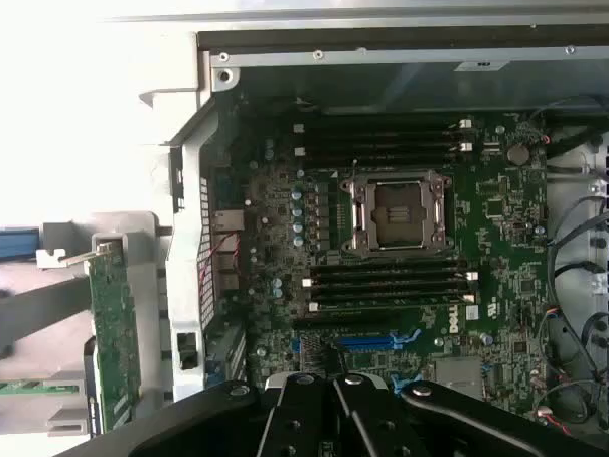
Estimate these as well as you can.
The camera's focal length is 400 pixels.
The depth of the spot at (181, 268) is 0.209 metres.
The spot at (231, 70) is at a depth of 0.209 metres.
The estimated depth of the spot at (234, 147) from the camera is 0.354 metres.
The camera sees the spot at (603, 56) at a depth of 0.211 metres.
